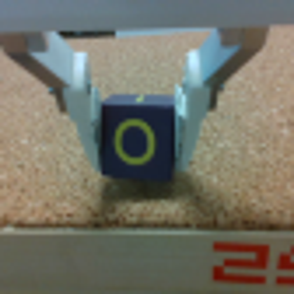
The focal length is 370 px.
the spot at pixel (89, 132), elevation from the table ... 3 centimeters.
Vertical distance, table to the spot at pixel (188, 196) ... 0 centimeters.
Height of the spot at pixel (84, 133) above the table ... 3 centimeters.
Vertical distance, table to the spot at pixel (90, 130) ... 4 centimeters.
